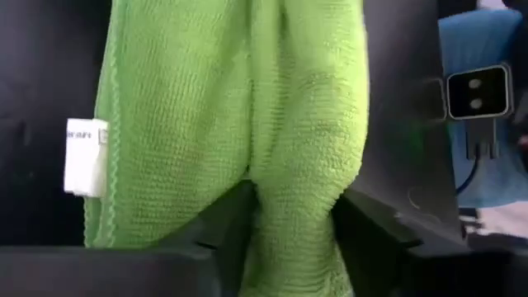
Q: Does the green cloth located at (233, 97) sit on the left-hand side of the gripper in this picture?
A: yes
